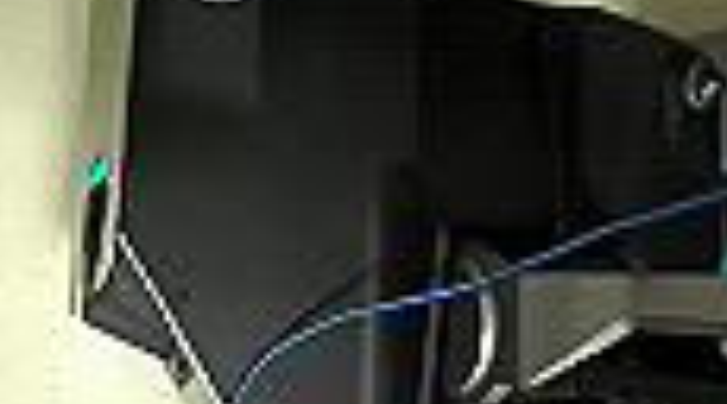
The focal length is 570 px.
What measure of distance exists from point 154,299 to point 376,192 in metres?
0.179

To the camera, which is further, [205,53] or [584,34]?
[584,34]

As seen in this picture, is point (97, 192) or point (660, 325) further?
point (97, 192)

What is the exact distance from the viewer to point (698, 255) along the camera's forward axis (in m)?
0.625

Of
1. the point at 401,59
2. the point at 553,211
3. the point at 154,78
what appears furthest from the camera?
the point at 553,211

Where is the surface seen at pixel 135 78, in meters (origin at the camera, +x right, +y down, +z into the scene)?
(-0.155, -0.085, 0.394)

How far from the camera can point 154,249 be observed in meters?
0.393

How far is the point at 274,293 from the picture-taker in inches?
16.46

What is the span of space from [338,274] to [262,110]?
13.6cm

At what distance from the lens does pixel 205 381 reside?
0.395 meters

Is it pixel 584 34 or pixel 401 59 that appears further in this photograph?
pixel 584 34

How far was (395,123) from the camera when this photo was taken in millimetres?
465

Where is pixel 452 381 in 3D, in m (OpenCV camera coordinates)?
(0.064, 0.129, 0.412)

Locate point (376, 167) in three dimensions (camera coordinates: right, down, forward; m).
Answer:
(0.010, -0.028, 0.455)

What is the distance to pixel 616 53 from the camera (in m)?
0.595

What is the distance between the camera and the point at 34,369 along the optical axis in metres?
0.651

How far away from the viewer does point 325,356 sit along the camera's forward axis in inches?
16.76

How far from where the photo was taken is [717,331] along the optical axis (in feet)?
1.014

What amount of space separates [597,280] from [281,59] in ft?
0.906

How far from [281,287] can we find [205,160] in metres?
0.106

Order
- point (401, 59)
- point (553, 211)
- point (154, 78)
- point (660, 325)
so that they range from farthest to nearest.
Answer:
1. point (553, 211)
2. point (401, 59)
3. point (154, 78)
4. point (660, 325)

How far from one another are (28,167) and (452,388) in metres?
0.512

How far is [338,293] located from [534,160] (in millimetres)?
261
